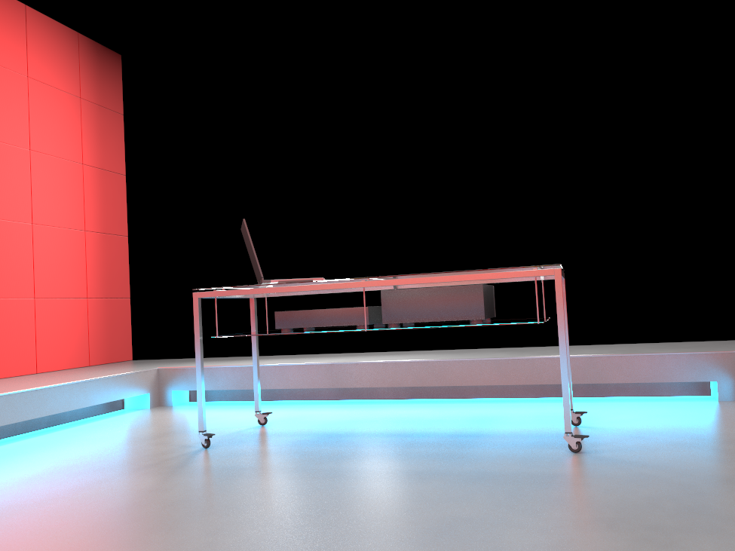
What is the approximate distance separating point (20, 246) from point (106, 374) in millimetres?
1114

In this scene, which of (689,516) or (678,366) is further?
(678,366)

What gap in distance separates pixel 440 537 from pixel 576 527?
34cm

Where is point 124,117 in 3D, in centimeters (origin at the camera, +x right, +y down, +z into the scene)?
(-198, -129, 548)

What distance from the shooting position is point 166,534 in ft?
5.76

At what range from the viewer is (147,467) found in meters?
2.57

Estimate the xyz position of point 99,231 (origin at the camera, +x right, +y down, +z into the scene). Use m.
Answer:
(-2.05, -0.33, 5.11)

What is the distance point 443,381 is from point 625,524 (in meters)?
2.18

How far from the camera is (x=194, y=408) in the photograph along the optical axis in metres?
4.20

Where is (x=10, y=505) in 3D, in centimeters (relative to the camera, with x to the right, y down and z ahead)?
(-113, 73, 213)

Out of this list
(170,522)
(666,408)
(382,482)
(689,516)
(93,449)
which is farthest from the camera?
(666,408)

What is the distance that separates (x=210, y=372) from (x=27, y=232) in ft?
5.11

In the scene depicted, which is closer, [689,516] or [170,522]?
[689,516]

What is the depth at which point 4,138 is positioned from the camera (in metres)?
4.32

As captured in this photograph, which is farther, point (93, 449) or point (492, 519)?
point (93, 449)

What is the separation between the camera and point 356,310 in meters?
2.85

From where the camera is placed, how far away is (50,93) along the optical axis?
4.73 m

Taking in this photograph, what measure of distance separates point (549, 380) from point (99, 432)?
2396mm

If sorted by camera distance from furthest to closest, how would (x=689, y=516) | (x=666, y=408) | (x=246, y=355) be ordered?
(x=246, y=355)
(x=666, y=408)
(x=689, y=516)

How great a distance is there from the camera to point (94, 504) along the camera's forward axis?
6.84ft

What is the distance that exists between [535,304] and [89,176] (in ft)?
11.2

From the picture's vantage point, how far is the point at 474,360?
3.76m

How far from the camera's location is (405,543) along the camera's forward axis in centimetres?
159
